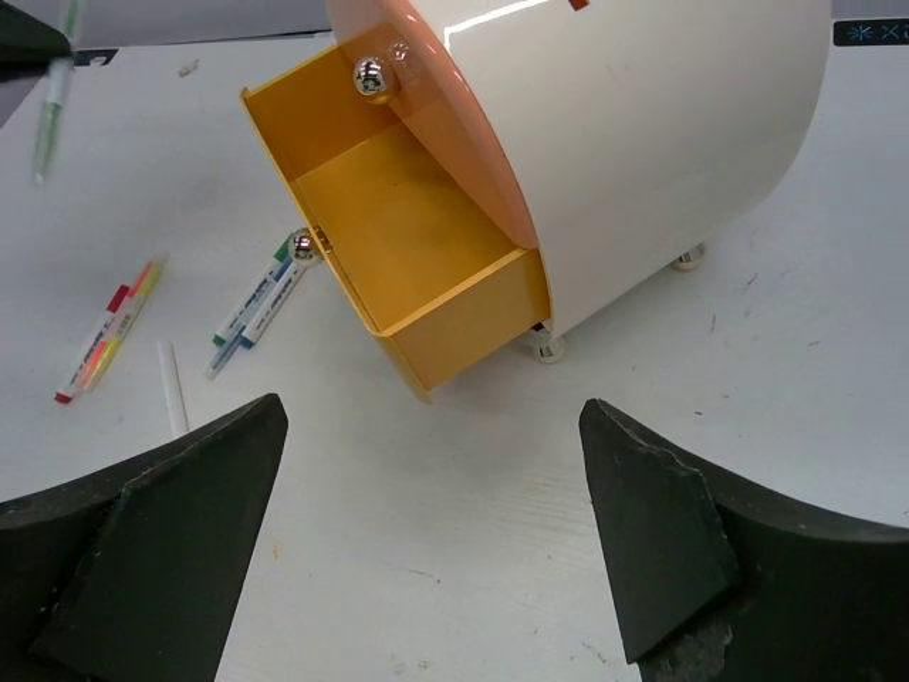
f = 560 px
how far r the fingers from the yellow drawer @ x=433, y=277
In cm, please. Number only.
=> 20.1
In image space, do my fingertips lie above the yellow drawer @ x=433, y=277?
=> no
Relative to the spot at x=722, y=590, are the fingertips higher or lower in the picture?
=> higher
